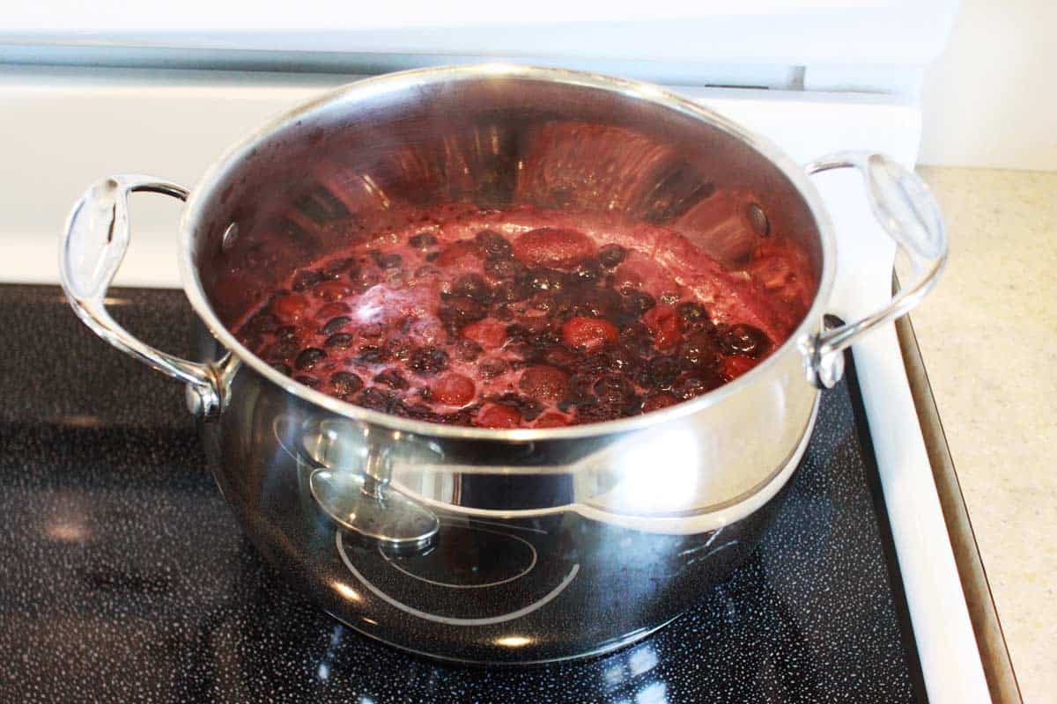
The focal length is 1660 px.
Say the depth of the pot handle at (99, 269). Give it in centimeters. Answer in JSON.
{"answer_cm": 60.9}
